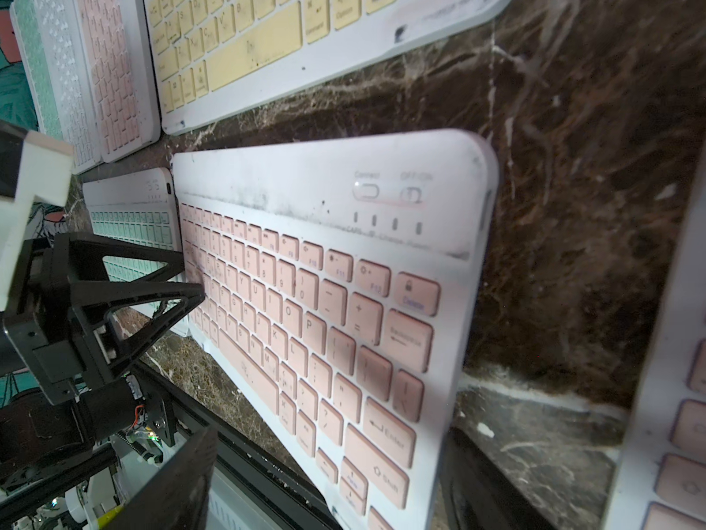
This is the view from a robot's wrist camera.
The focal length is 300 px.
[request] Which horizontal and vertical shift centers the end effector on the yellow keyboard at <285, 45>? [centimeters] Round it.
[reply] Left: 2 cm and up: 12 cm.
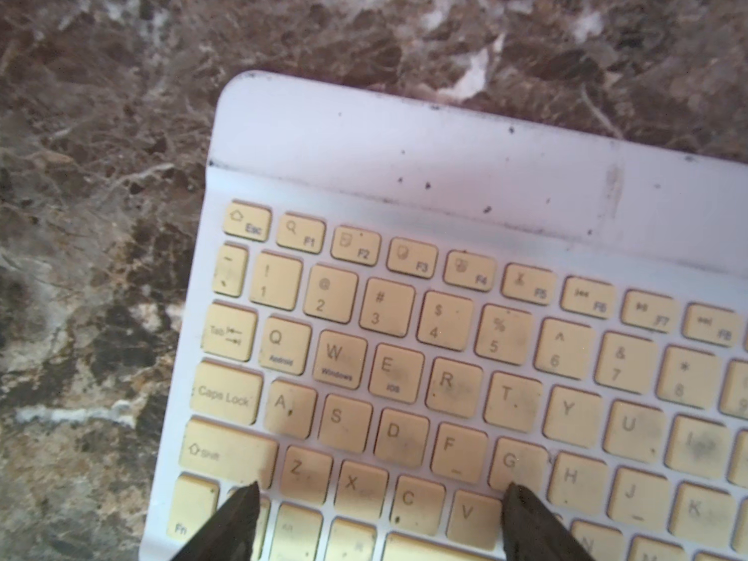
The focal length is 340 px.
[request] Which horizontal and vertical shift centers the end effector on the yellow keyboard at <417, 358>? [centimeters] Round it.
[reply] Right: 1 cm and up: 3 cm.
